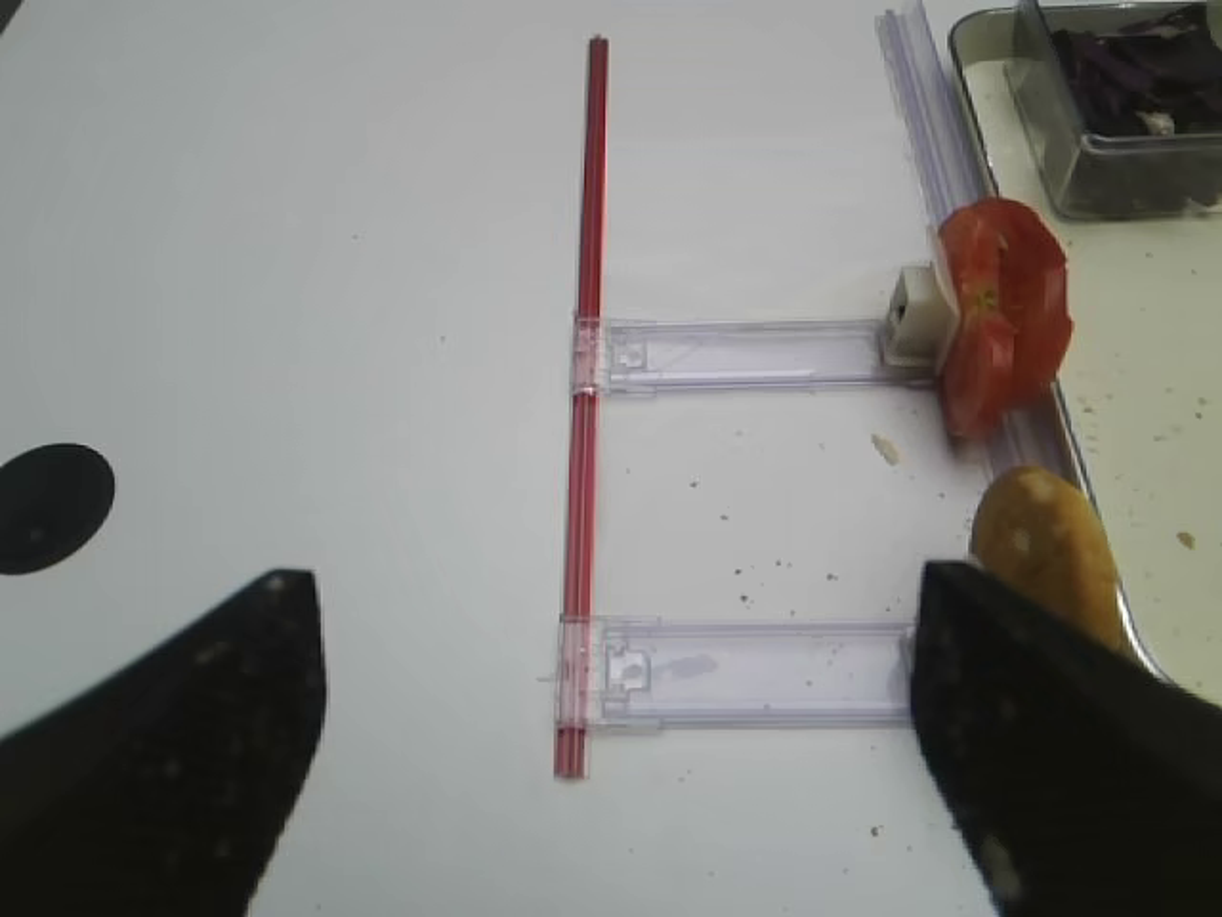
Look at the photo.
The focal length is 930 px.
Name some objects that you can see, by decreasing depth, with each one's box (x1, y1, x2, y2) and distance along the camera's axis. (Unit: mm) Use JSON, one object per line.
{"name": "purple cabbage", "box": [1052, 4, 1222, 138], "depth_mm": 434}
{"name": "clear plastic bracket", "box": [573, 319, 934, 395], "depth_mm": 409}
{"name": "black round disc", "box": [0, 443, 115, 575], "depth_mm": 386}
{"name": "red tomato", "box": [939, 197, 1073, 437], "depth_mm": 351}
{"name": "clear plastic bracket", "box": [556, 617, 911, 732], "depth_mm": 332}
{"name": "red rod", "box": [554, 36, 609, 779], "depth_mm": 316}
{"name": "yellow potato", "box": [970, 468, 1134, 657], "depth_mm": 268}

